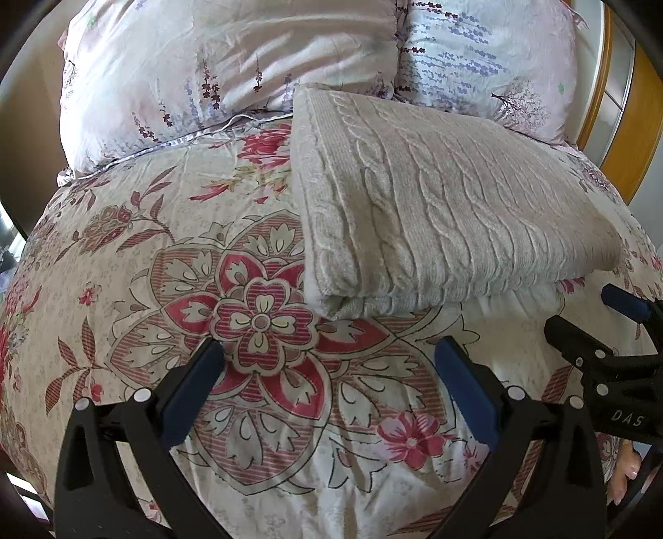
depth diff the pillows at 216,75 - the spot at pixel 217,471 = 12.0 centimeters
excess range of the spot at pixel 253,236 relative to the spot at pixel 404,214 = 4.6 centimeters
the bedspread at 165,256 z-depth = 14.9 centimeters
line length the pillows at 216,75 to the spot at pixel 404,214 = 26.3 centimeters
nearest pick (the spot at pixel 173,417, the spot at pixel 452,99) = the spot at pixel 173,417
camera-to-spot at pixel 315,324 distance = 12.0 centimeters
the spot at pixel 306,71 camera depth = 22.1 centimeters
